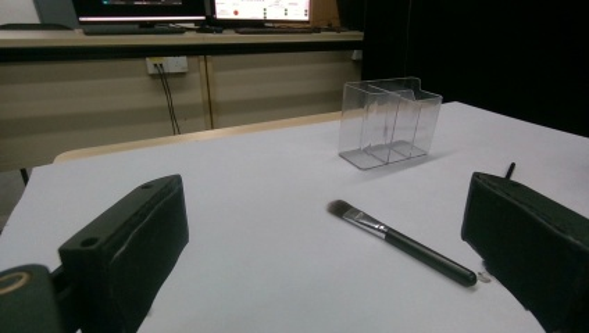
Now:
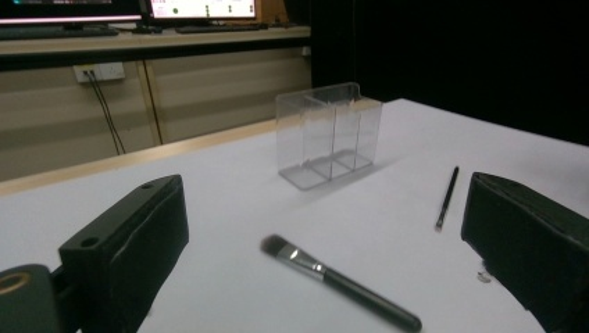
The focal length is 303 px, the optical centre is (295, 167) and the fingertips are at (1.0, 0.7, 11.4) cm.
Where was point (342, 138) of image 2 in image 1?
[400, 129]
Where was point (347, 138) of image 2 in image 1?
[405, 130]
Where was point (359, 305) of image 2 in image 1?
[418, 260]
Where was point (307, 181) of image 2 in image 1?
[366, 162]
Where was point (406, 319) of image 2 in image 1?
[462, 273]
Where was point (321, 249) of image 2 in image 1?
[381, 216]
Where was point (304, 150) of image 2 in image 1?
[364, 137]
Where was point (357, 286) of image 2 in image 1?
[417, 244]
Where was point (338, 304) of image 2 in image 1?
[399, 257]
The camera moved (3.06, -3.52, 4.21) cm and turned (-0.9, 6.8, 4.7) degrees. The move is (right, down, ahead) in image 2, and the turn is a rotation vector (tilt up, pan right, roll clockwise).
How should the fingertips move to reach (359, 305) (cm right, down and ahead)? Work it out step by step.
In image 1: (418, 260)
Lens distortion: small
With the camera's turn undone = (418, 260) rotated by (0.9, -6.8, -4.7) degrees = (384, 243)
Shift in y = 243 - 305 = -62 px
Pixels from centre = 243 - 167 = 76 px
Depth = (focal length · move down - pixels from centre · move ahead) / shift = (303 · (-3.52) - 76 · 4.21) / (-62) = (-1066.56 - 319.96) / (-62) = -1386.52 / (-62) = 22.4 cm
Right of the camera ≈ 4.8 cm
Down from the camera ≈ 10.4 cm
From the fingertips = (right, down, depth) - fingertips = (4.8, 10.4, 22.4) - (1.0, 0.7, 11.4) = (3.8, 9.7, 11.0) cm
Between the fingers? no
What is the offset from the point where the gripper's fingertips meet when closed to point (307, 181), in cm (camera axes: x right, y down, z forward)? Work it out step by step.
In image 1: (366, 162)
Lens distortion: small
With the camera's turn undone = (366, 162) rotated by (0.9, -6.8, -4.7) degrees = (328, 153)
Shift in y = 153 - 181 = -28 px
Pixels from centre = 153 - 167 = -14 px
Depth = (focal length · move down - pixels from centre · move ahead) / shift = (303 · (-3.52) - (-14) · 4.21) / (-28) = (-1066.56 - (-58.94)) / (-28) = -1007.62 / (-28) = 36.0 cm
Right of the camera = (x - centre x) · depth / focal length = (307 - 295) · 36.0 / 303 = 1.4 cm
Down from the camera = (y - centre y) · depth / focal length = (181 - 167) · 36.0 / 303 = 1.7 cm
From the fingertips = (right, down, depth) - fingertips = (1.4, 1.7, 36.0) - (1.0, 0.7, 11.4) = (0.4, 1.0, 24.6) cm
Between the fingers? no
